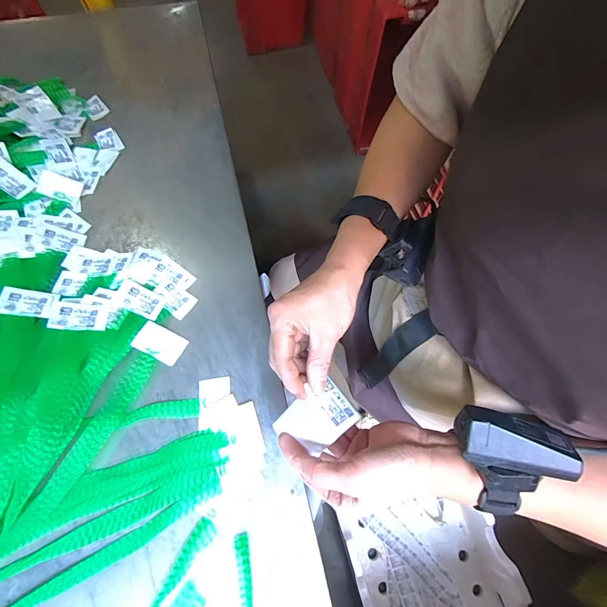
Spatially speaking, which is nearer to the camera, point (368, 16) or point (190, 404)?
point (190, 404)

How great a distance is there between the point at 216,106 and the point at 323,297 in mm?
586

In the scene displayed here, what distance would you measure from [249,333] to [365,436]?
0.714 feet

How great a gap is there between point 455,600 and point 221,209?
1274mm

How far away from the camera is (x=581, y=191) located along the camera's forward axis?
148 millimetres

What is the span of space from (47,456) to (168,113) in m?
0.62

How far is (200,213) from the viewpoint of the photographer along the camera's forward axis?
0.52 meters

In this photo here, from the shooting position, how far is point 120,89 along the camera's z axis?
66.5 centimetres

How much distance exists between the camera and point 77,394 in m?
0.35

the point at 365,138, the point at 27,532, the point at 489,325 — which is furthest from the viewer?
the point at 365,138

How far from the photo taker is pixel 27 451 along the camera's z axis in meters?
0.31

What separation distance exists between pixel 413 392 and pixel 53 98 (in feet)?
2.80

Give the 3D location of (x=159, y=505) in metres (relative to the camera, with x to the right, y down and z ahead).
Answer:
(-0.157, 0.220, 0.338)

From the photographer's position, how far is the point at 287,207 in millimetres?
1571

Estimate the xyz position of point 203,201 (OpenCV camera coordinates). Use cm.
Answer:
(-17.2, -17.5, 53.3)

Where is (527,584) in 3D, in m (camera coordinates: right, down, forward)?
(0.622, 0.782, 0.861)

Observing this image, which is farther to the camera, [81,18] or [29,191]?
[81,18]

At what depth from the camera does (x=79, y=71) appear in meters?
0.70

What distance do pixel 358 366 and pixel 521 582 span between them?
90.5 cm

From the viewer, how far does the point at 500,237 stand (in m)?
0.19

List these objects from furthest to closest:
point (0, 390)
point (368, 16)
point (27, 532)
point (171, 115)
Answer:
1. point (368, 16)
2. point (171, 115)
3. point (0, 390)
4. point (27, 532)

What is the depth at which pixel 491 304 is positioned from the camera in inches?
8.80
